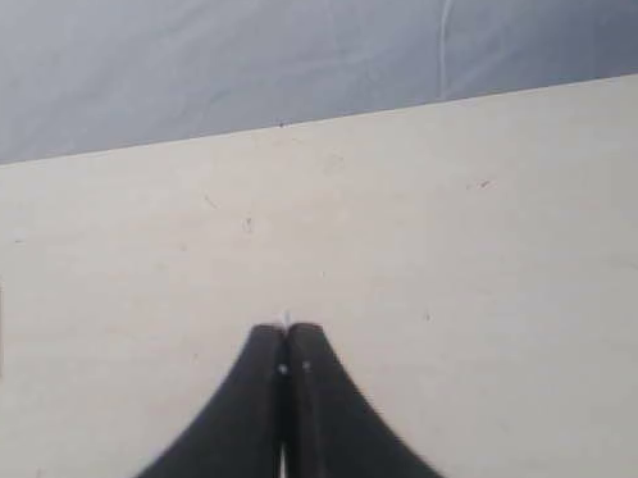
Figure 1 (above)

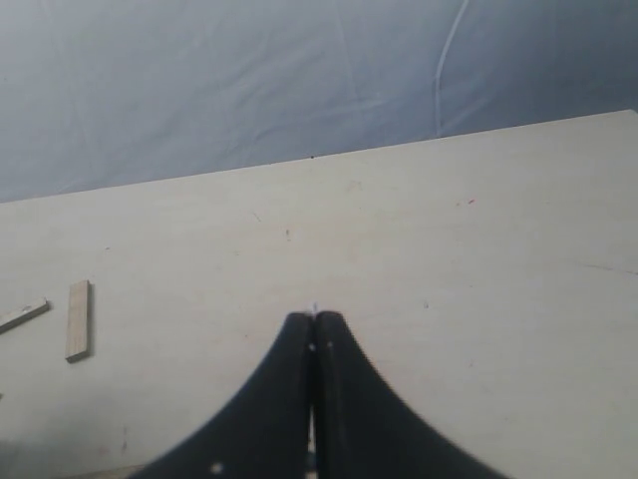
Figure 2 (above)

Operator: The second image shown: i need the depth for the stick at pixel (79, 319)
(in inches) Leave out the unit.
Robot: 18.2
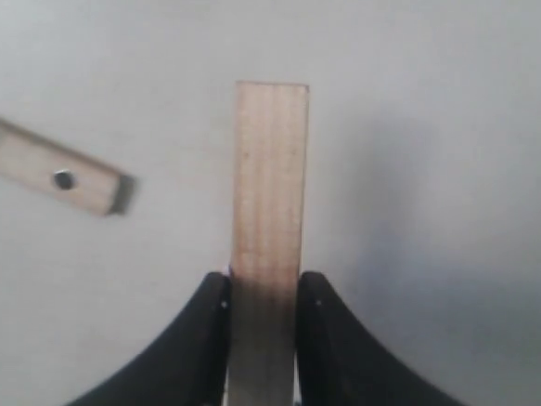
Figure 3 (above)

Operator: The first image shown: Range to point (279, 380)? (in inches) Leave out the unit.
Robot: 3.7
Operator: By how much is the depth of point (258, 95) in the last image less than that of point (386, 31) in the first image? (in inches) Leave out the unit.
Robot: 28.1
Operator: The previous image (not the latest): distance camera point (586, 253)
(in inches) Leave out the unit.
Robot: 16.9
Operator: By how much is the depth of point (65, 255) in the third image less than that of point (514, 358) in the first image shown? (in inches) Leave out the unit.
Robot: 7.8
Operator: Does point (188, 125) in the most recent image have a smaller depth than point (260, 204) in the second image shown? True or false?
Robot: true
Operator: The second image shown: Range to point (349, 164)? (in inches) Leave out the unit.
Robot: 26.2
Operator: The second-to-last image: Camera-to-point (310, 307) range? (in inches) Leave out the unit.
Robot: 16.9
